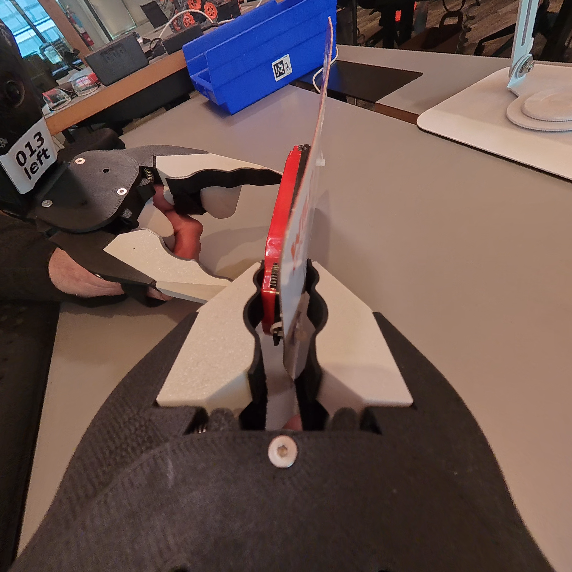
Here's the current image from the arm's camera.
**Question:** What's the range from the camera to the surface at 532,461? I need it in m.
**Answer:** Approximately 0.118 meters.

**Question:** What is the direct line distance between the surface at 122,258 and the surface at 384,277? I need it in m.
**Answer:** Approximately 0.188 meters.

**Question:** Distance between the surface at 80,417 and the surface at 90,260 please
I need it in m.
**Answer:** Approximately 0.152 meters.

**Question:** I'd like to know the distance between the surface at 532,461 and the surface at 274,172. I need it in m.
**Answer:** Approximately 0.233 meters.

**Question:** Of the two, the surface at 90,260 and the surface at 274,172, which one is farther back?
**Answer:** The surface at 274,172.

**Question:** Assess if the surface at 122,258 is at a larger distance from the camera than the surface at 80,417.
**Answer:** No.

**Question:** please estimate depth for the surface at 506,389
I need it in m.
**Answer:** Approximately 0.137 meters.

